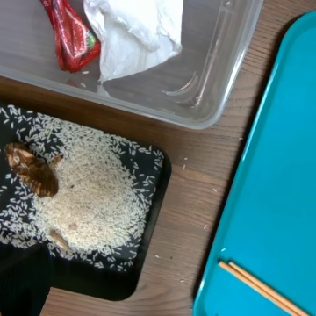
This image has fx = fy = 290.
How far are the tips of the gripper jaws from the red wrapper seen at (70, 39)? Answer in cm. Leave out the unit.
25.8
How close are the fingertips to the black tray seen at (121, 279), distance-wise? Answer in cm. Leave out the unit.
29.5
